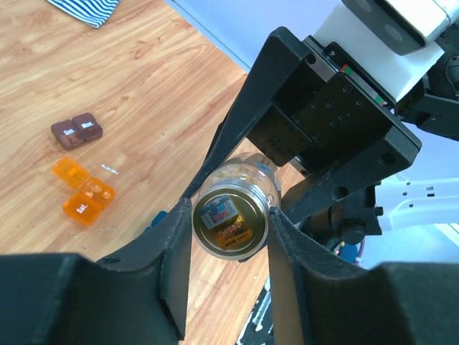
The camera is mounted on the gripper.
sideways offset the bottle located at 237,197 vs gripper
In metres, please.
Right by 0.002 m
